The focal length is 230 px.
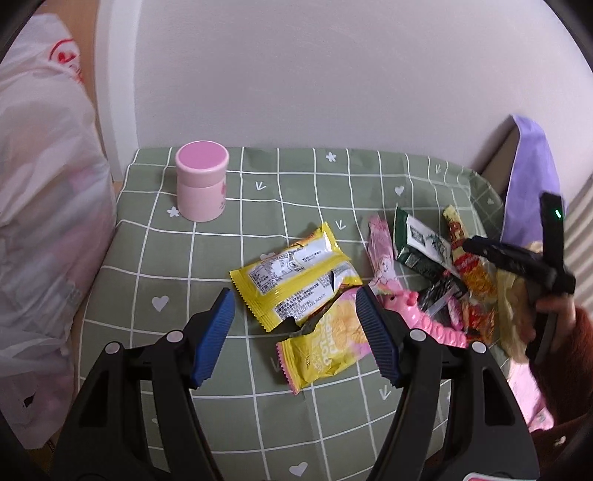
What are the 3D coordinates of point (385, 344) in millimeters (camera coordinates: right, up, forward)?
(35, -41, 75)

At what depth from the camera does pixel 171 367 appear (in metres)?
0.06

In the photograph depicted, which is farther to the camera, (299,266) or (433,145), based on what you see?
(433,145)

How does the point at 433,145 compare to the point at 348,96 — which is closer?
the point at 348,96

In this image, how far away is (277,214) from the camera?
0.25m

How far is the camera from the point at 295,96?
0.23 meters

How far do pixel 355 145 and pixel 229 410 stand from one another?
0.34m

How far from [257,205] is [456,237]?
0.27 m

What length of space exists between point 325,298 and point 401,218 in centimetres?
15.6

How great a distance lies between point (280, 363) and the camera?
0.15 m

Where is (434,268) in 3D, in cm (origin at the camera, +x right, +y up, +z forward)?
(17.9, -3.9, 24.7)

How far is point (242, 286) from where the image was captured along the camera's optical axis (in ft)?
0.60

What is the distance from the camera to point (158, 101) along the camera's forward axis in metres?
0.19

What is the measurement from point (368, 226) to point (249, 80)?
0.23 metres

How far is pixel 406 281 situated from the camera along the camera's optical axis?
253 millimetres

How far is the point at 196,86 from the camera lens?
19.2 cm

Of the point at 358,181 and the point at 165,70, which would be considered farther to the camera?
the point at 358,181
